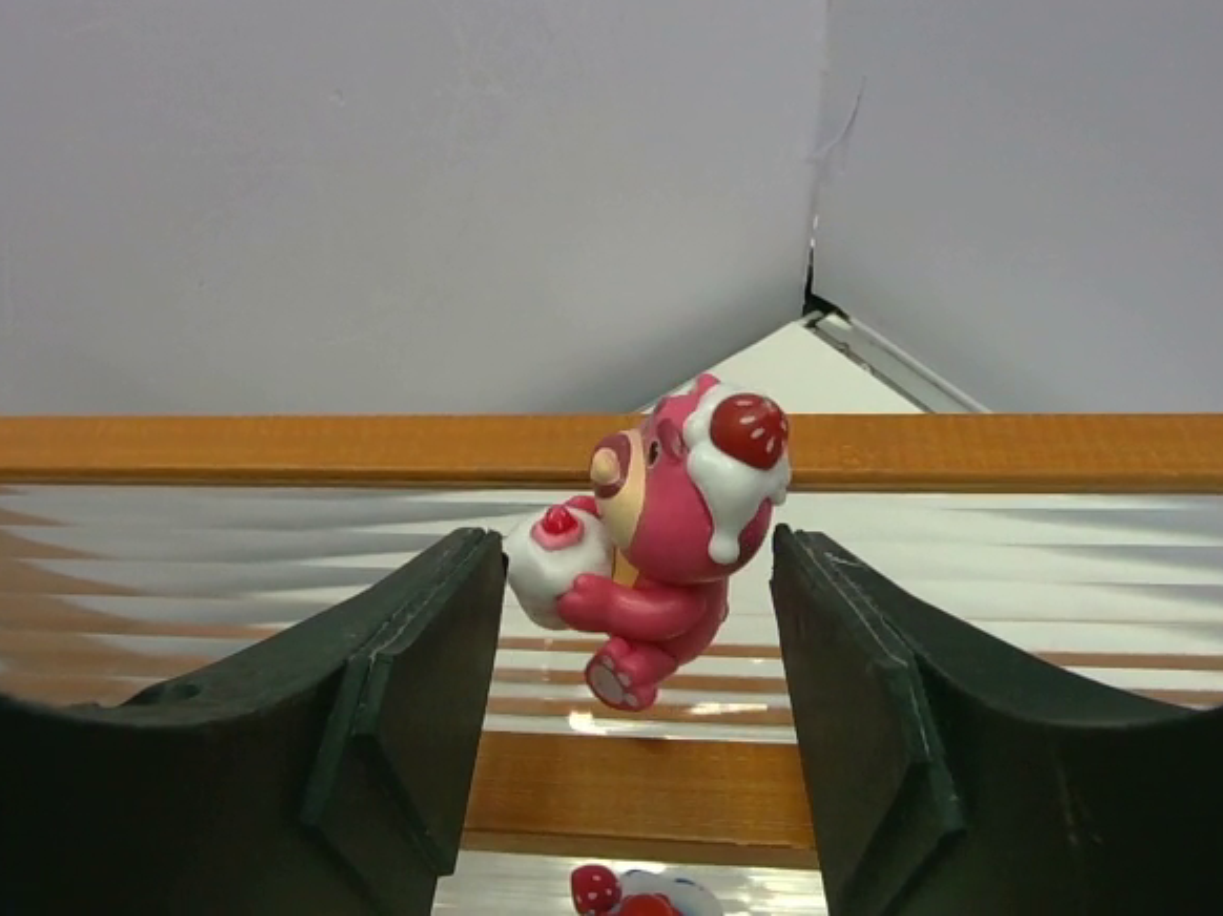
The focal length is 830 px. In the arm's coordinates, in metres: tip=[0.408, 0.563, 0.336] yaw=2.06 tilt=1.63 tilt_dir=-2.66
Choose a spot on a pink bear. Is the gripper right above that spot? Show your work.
Pink bear: pixel (690, 484)
Where the gripper would land: (624, 513)
Offset right in the picture ≈ 0.012 m
Offset up in the picture ≈ -0.004 m
Picture right, in the arm's axes = (cos(yaw), sin(yaw)) = (cos(2.06), sin(2.06)) = (-0.470, 0.883)
Picture up, in the arm's axes = (-sin(yaw), cos(yaw)) = (-0.883, -0.470)
Move = offset right · picture right + offset up · picture up = 0.012 · (-0.470, 0.883) + (-0.004) · (-0.883, -0.470) = (-0.002, 0.012) m
Target = tip + move = (0.408, 0.563) + (-0.002, 0.012) = (0.406, 0.575) m
Distance to move = √((-0.002)² + 0.012²) = 0.012 m
Lined up (within 0.02 m)? 0.012 < 0.02, so yes
